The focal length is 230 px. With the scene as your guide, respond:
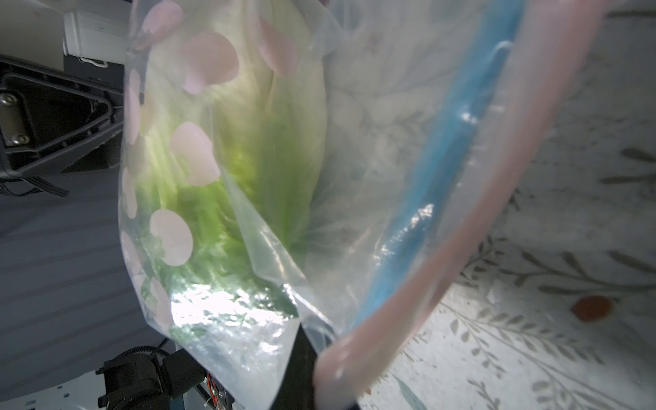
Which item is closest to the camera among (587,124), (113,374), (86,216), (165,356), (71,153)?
(587,124)

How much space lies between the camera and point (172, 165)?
95 mm

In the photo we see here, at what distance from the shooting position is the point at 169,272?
0.11m

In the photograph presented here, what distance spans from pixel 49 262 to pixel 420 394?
691 millimetres

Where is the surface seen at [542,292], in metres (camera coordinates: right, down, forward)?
(0.085, 0.032, 0.087)

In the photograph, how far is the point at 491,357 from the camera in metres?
0.10

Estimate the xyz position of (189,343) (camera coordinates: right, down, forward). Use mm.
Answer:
(-68, 70, 122)

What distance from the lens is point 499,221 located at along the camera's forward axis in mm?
94

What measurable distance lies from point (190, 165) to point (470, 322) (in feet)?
0.45

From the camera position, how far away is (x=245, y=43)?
3.42 inches

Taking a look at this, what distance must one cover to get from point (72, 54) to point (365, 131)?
47.9 cm

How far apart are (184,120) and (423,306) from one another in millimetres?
138

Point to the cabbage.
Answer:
[248, 160]

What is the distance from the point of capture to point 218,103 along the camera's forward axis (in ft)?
0.28

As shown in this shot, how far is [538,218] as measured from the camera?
0.280 feet

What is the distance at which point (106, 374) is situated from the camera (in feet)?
1.12

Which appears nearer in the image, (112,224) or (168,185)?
(168,185)

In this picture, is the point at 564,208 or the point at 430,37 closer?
the point at 564,208
